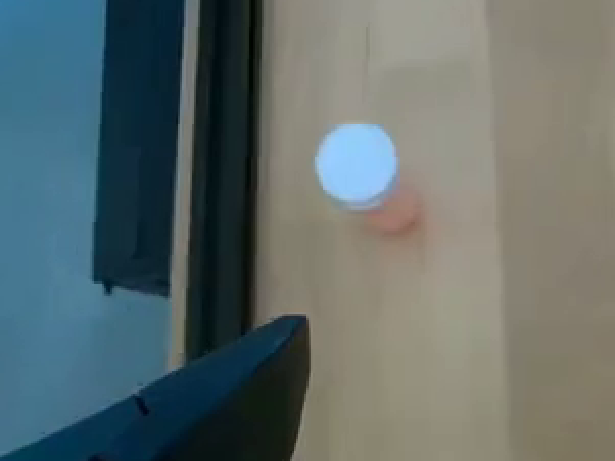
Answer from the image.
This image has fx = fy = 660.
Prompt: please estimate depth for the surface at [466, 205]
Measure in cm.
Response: The camera is 25.6cm from the surface at [466, 205].

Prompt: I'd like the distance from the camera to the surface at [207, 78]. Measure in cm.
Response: That's 28.2cm.

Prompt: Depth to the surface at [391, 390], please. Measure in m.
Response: Estimated at 0.250m.

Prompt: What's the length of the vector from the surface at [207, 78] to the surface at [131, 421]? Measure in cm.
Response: Just about 22.5cm.

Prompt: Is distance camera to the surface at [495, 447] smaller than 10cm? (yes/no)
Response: No.

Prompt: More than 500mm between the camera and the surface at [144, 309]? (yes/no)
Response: Yes.

